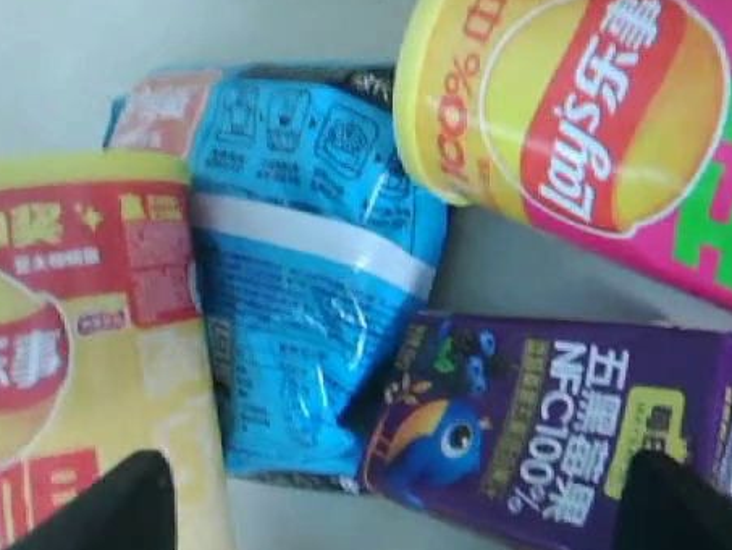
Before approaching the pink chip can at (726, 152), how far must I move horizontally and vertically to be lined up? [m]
0.057m right; 0.047m up

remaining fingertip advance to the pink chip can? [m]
~0.035m

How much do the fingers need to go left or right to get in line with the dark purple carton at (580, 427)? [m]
0.037m right

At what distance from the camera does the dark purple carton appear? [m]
~0.158m

